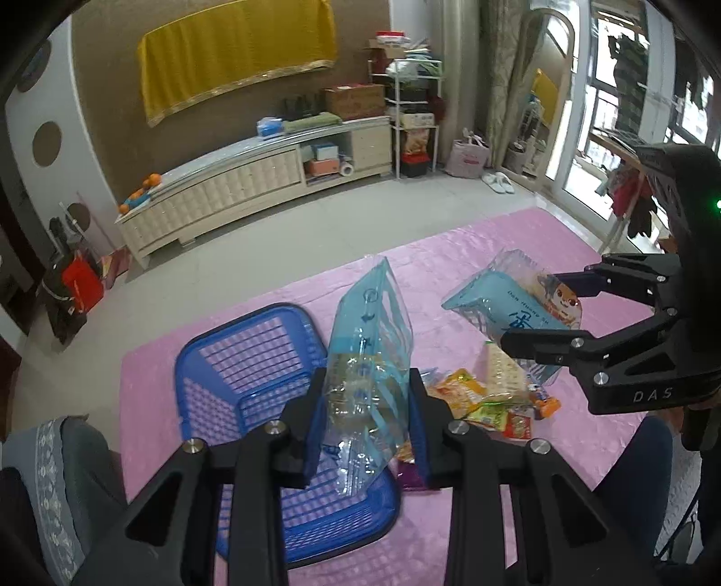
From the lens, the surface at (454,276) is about forty-seven centimetres away.
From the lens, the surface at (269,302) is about forty-five centimetres away.
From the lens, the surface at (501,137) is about one hundred fifty-five centimetres away.
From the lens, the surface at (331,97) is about one hundred twenty-four centimetres away.
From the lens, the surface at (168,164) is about one hundred twenty centimetres away.
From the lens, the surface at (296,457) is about seven centimetres away.
